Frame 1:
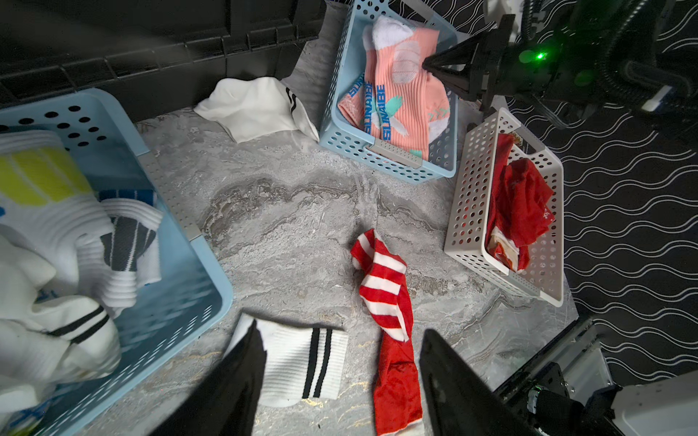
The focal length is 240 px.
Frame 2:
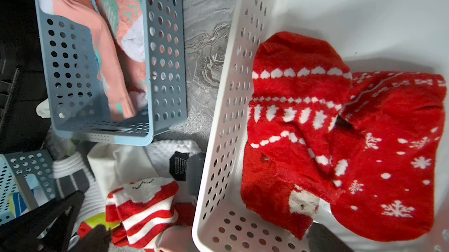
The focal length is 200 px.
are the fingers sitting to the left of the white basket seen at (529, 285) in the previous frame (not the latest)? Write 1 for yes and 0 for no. 1
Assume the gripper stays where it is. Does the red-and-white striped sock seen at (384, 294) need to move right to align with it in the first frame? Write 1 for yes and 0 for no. 0
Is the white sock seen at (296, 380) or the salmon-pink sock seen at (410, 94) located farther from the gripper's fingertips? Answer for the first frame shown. The salmon-pink sock
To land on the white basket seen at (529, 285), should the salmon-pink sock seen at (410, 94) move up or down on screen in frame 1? Down
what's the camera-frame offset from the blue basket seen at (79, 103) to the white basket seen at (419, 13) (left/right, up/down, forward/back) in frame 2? Right: 40.5 centimeters / up: 5.9 centimeters / back: 17.4 centimeters
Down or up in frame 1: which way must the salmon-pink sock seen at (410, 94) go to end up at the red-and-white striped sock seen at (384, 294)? Down
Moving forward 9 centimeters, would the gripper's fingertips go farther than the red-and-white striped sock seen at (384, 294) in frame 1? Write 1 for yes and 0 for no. 0
